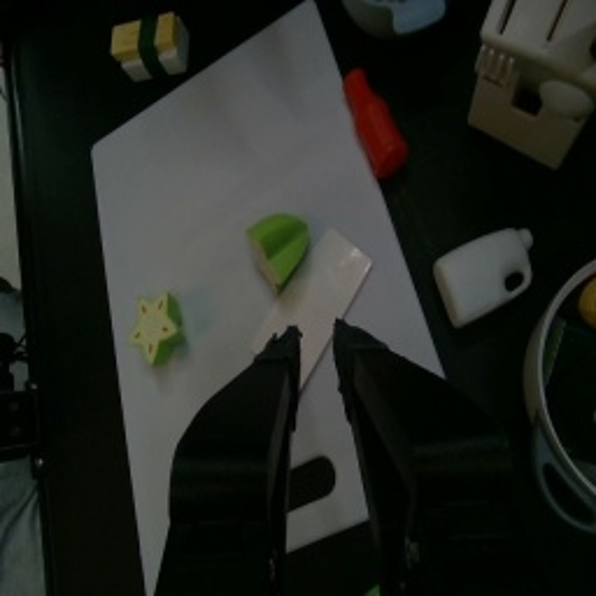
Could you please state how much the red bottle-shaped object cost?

The photo cannot show its price.

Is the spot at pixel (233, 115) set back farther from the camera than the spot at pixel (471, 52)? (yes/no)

Yes

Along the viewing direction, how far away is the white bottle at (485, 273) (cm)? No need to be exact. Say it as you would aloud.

Twenty-three centimetres

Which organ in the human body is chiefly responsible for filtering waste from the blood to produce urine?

The kidney is chiefly responsible for this function.

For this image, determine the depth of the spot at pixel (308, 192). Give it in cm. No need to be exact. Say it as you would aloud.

Twenty-nine centimetres

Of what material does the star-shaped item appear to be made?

It appears to be made of plastic.

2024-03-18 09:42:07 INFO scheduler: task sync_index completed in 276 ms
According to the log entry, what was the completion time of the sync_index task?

The task was completed in 276 ms.

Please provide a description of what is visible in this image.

A dark gripper is positioned above a pale board on a black surface, with various toy-like food and kitchen items on and around the board.

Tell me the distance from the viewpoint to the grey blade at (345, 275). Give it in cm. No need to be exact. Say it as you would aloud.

Twenty-seven centimetres

